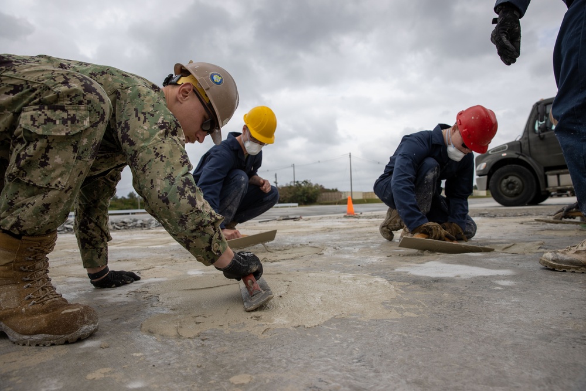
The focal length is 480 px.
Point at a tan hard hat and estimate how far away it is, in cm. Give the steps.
Location: (213, 91)
Endpoints: (192, 61), (229, 120)
Apparent size = sqrt((229 - 192)^2 + (120 - 61)^2) = 70 px
Actual size: about 24.2 cm
Distance from the camera = focal length * actual size / apparent size = 480 * 24.2 / 70 = 165.9 cm
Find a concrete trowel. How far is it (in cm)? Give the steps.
Location: (440, 245)
Endpoints: (400, 241), (494, 250)
Apparent size = sqrt((494 - 400)^2 + (250 - 241)^2) = 94 px
Actual size: about 44.0 cm
Distance from the camera = focal length * actual size / apparent size = 480 * 44.0 / 94 = 224.7 cm
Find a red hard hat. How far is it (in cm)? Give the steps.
Location: (477, 127)
Endpoints: (473, 106), (481, 153)
Apparent size = sqrt((481 - 473)^2 + (153 - 106)^2) = 48 px
Actual size: about 25.9 cm
Distance from the camera = focal length * actual size / apparent size = 480 * 25.9 / 48 = 259.0 cm
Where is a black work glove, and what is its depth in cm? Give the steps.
Location: (507, 33)
Endpoints: (506, 3), (508, 64)
Apparent size = sqrt((508 - 506)^2 + (64 - 3)^2) = 61 px
Actual size: about 25.1 cm
Distance from the camera = focal length * actual size / apparent size = 480 * 25.1 / 61 = 197.5 cm
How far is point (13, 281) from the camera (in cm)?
135.0
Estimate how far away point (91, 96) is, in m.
1.36
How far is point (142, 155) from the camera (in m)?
1.36
